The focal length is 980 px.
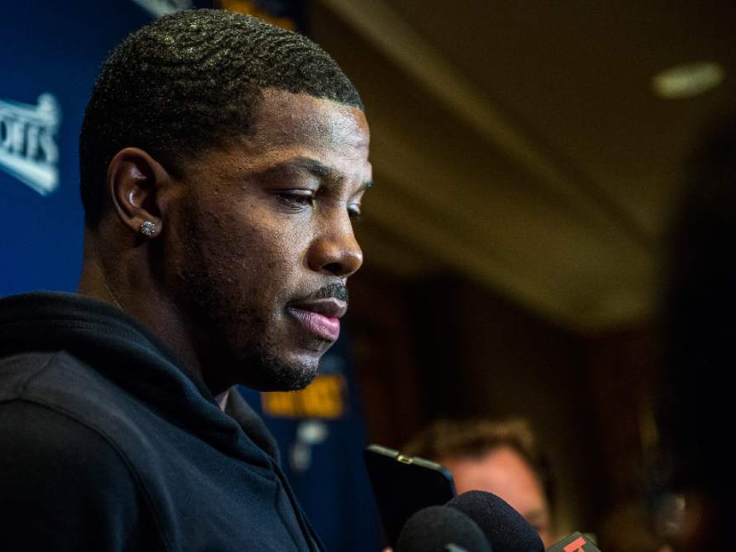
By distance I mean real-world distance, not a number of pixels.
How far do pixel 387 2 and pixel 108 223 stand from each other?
224 cm

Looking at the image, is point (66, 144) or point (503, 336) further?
point (503, 336)

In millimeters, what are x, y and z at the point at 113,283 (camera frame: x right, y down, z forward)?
(-255, 8, 981)

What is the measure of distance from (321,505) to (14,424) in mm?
1464

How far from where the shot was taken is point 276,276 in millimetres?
965

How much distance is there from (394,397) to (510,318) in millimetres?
1246

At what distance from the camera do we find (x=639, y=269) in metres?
6.31

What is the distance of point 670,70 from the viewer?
378 centimetres

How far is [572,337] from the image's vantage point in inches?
282

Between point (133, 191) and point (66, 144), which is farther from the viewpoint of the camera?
point (66, 144)

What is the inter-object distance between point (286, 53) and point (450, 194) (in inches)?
148

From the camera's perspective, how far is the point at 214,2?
83.1 inches

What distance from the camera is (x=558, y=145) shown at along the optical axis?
4.32 meters

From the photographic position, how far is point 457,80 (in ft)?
11.9

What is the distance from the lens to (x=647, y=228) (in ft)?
18.1

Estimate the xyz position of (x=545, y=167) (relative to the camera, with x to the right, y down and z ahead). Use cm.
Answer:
(82, -50, 454)

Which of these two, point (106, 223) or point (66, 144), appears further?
point (66, 144)

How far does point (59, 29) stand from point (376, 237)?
3.14 meters

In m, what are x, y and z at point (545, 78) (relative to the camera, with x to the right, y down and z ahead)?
(0.66, -0.74, 3.69)

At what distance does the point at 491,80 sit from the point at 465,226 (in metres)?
1.50

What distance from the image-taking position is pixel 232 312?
37.8 inches

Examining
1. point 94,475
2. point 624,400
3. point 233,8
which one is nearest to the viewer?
point 94,475

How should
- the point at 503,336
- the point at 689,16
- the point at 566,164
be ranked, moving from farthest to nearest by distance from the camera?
1. the point at 503,336
2. the point at 566,164
3. the point at 689,16
